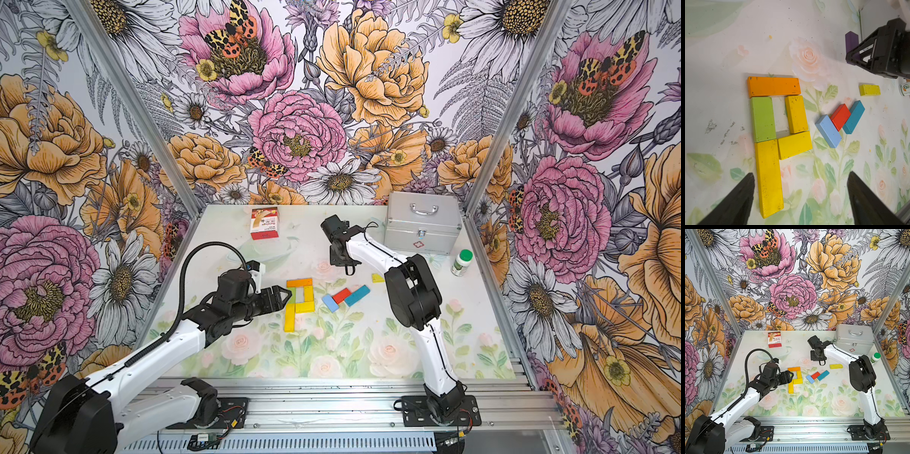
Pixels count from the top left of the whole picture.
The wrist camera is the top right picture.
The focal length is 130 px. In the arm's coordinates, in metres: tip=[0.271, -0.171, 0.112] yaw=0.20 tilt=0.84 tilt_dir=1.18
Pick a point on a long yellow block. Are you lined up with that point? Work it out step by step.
Long yellow block: pixel (769, 177)
Spot straight below the gripper: (766, 160)
Gap right in the image ≈ 0.006 m
Gap up in the image ≈ -0.022 m
Image right, in the arm's axes = (cos(yaw), sin(yaw)) = (cos(0.20), sin(0.20)) = (0.980, 0.199)
Image up, in the arm's axes = (-sin(yaw), cos(yaw)) = (-0.199, 0.980)
Move = gap right · image right + gap up · image up = 0.006 · (0.980, 0.199) + (-0.022) · (-0.199, 0.980) = (0.010, -0.020) m
Goal = tip + move = (0.271, -0.171) + (0.010, -0.020) = (0.281, -0.191) m
Distance to move = √(0.010² + (-0.020)²) = 0.022 m
Lined up (within 0.02 m)? 0.022 ≥ 0.02, so no
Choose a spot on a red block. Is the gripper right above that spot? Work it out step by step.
Red block: pixel (840, 116)
Spot straight below the gripper: (766, 160)
Gap right in the image ≈ 0.160 m
Gap up in the image ≈ 0.069 m
Image right, in the arm's axes = (cos(yaw), sin(yaw)) = (cos(0.20), sin(0.20)) = (0.980, 0.199)
Image up, in the arm's axes = (-sin(yaw), cos(yaw)) = (-0.199, 0.980)
Move = gap right · image right + gap up · image up = 0.160 · (0.980, 0.199) + 0.069 · (-0.199, 0.980) = (0.143, 0.099) m
Goal = tip + move = (0.271, -0.171) + (0.143, 0.099) = (0.414, -0.072) m
Distance to move = √(0.143² + 0.099²) = 0.174 m
Lined up (within 0.02 m)? 0.174 ≥ 0.02, so no
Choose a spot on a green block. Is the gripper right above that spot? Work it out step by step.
Green block: pixel (763, 119)
Spot straight below the gripper: (766, 160)
Gap right in the image ≈ -0.007 m
Gap up in the image ≈ 0.053 m
Image right, in the arm's axes = (cos(yaw), sin(yaw)) = (cos(0.20), sin(0.20)) = (0.980, 0.199)
Image up, in the arm's axes = (-sin(yaw), cos(yaw)) = (-0.199, 0.980)
Move = gap right · image right + gap up · image up = -0.007 · (0.980, 0.199) + 0.053 · (-0.199, 0.980) = (-0.017, 0.051) m
Goal = tip + move = (0.271, -0.171) + (-0.017, 0.051) = (0.254, -0.120) m
Distance to move = √((-0.017)² + 0.051²) = 0.054 m
Lined up (within 0.02 m)? 0.054 ≥ 0.02, so no
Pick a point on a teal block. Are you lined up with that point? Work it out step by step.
Teal block: pixel (853, 116)
Spot straight below the gripper: (766, 160)
Gap right in the image ≈ 0.207 m
Gap up in the image ≈ 0.071 m
Image right, in the arm's axes = (cos(yaw), sin(yaw)) = (cos(0.20), sin(0.20)) = (0.980, 0.199)
Image up, in the arm's axes = (-sin(yaw), cos(yaw)) = (-0.199, 0.980)
Move = gap right · image right + gap up · image up = 0.207 · (0.980, 0.199) + 0.071 · (-0.199, 0.980) = (0.189, 0.111) m
Goal = tip + move = (0.271, -0.171) + (0.189, 0.111) = (0.460, -0.060) m
Distance to move = √(0.189² + 0.111²) = 0.219 m
Lined up (within 0.02 m)? 0.219 ≥ 0.02, so no
